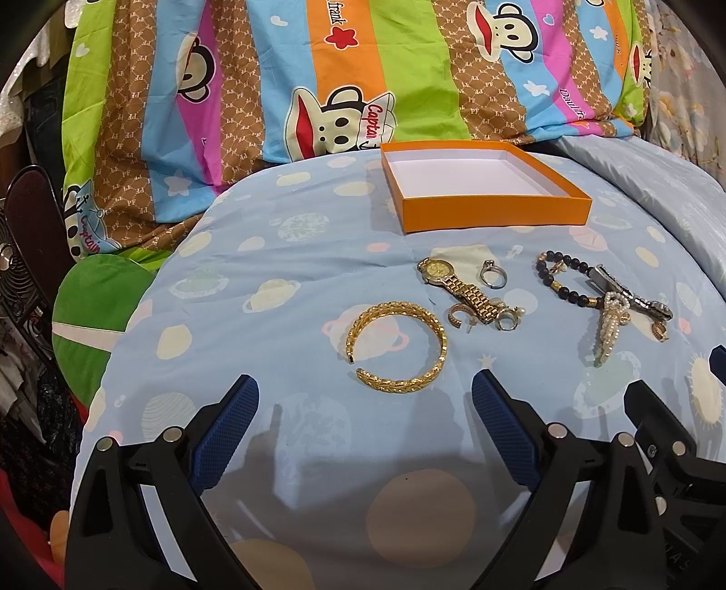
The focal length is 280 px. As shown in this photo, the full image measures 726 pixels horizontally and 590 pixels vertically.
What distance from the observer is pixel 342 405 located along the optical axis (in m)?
0.14

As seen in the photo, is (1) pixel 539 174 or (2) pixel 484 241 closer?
(2) pixel 484 241

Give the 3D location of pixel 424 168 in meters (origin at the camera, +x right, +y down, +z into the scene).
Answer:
(0.084, -0.171, 0.345)

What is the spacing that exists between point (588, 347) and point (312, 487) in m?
0.18

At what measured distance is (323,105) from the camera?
42.4cm

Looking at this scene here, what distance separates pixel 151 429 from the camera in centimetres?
12.6

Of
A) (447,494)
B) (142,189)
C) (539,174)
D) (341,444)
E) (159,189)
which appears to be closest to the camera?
(447,494)

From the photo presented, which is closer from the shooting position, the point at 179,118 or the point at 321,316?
the point at 321,316

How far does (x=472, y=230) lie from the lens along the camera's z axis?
0.754ft

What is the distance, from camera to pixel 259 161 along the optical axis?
1.524 ft

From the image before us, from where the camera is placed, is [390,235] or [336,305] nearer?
[336,305]

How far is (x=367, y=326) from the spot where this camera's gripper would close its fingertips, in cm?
4.3

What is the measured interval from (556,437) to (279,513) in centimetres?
11.8

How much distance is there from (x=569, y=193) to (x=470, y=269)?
18.4 cm

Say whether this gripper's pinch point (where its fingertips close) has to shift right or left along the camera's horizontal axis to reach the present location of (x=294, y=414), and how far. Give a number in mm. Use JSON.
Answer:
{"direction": "left", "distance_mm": 36}

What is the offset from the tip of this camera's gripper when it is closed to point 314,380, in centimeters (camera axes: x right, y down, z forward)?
(-2.7, 1.3, 1.8)

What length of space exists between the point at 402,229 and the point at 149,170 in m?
0.52

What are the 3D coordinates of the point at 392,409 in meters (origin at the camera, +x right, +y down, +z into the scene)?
(0.015, 0.057, 0.131)

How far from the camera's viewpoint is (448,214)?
223 millimetres

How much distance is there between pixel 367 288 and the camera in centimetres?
19.4

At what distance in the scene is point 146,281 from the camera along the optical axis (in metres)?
0.38

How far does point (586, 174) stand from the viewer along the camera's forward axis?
334 millimetres

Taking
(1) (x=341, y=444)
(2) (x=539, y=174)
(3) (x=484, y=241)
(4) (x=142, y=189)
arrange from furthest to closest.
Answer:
(4) (x=142, y=189) → (2) (x=539, y=174) → (3) (x=484, y=241) → (1) (x=341, y=444)

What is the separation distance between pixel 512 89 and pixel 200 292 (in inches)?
26.24

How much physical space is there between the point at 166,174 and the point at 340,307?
0.52 metres

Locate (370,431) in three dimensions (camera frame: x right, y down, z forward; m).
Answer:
(0.004, 0.066, 0.124)

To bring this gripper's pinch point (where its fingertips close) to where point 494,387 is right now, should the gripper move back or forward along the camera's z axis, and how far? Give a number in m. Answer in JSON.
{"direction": "back", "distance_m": 0.036}
